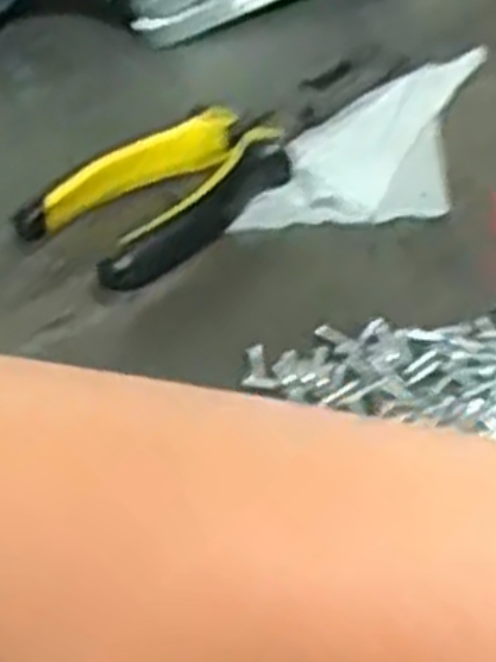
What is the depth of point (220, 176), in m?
0.425
